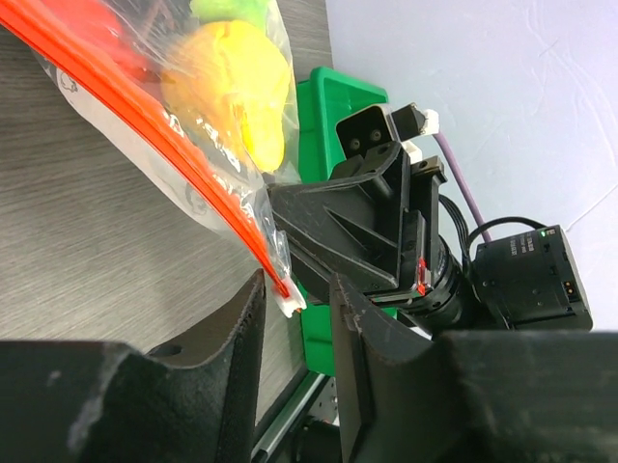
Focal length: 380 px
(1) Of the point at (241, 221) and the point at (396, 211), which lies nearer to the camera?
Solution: point at (241, 221)
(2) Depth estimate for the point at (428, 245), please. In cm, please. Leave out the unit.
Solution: 21.0
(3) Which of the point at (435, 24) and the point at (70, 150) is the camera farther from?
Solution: point at (435, 24)
